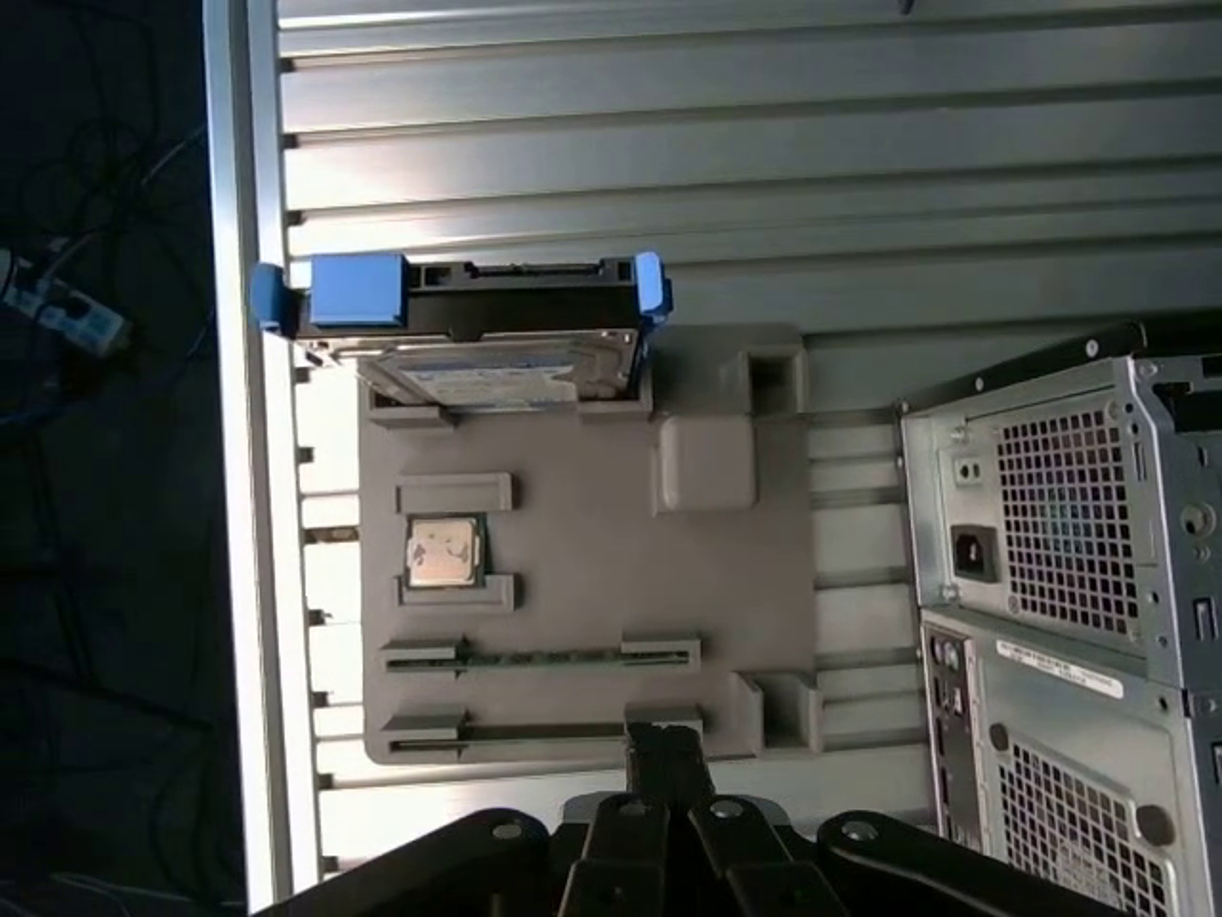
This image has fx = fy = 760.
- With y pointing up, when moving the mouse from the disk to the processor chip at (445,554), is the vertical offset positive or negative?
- negative
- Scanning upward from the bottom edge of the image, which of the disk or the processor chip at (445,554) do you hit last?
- the disk
